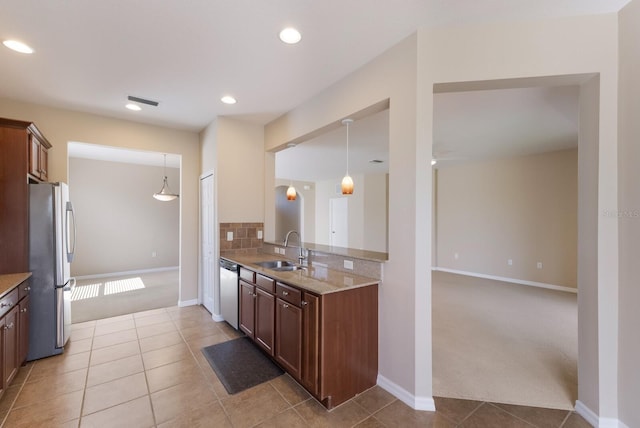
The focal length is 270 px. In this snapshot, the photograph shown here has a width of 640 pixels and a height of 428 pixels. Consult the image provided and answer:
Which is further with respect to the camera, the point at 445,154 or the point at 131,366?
the point at 445,154

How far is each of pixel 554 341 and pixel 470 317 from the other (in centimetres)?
92

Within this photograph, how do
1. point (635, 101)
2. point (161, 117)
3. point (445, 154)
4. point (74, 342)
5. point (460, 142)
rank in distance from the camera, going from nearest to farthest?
point (635, 101)
point (74, 342)
point (161, 117)
point (460, 142)
point (445, 154)

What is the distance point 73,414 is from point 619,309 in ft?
12.7

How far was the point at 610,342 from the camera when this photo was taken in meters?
1.83

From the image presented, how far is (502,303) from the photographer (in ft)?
14.7

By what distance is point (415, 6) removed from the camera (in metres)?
1.83

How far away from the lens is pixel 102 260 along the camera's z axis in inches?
247

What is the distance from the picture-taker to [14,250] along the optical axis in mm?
2564

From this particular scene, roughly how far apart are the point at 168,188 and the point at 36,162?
4284mm

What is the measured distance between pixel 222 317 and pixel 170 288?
235 cm

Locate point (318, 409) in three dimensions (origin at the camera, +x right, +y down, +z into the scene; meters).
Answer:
(-0.01, 1.45, 2.01)

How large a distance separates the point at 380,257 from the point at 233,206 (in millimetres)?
2375

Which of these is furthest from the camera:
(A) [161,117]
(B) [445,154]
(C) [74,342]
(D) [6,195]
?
(B) [445,154]

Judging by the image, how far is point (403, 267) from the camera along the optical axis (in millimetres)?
2127

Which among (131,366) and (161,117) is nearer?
(131,366)

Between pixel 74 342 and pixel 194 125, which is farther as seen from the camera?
pixel 194 125

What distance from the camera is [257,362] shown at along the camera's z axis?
2.66m

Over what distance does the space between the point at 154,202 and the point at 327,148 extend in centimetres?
480

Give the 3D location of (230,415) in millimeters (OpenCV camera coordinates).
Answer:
(-641, 1444, 1944)

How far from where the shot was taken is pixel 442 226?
718cm

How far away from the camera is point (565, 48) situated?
1895 mm

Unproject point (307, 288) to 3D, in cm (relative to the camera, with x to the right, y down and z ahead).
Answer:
(-10, 57, 207)
